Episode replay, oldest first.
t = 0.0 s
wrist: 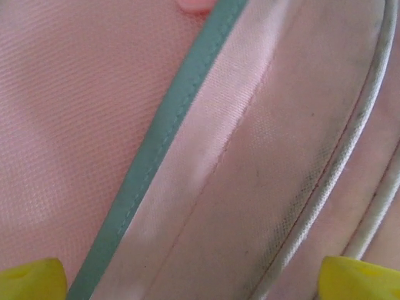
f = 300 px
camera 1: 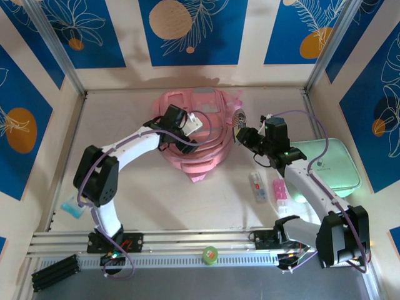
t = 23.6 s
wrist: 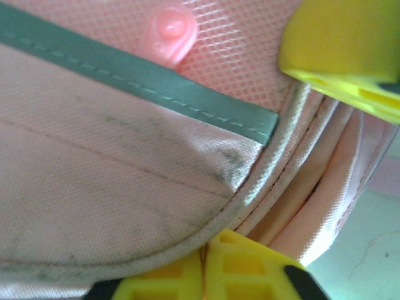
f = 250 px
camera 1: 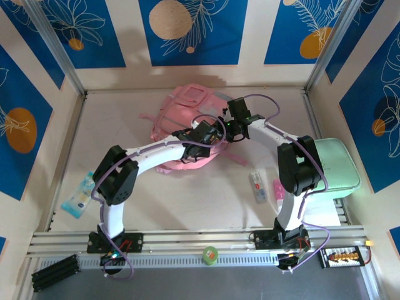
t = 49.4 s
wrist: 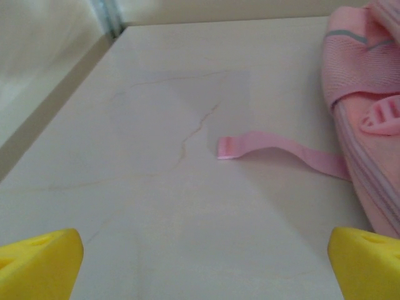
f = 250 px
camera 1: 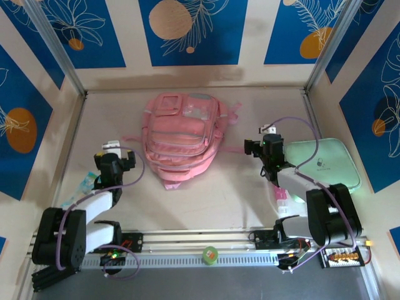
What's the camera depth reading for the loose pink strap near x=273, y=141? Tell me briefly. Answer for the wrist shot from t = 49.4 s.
Around 0.221 m.
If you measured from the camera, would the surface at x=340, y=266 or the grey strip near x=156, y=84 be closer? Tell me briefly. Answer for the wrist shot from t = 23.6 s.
The grey strip near x=156, y=84, it seems.
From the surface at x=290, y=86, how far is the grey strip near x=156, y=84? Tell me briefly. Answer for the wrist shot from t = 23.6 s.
Estimated: 0.035 m.
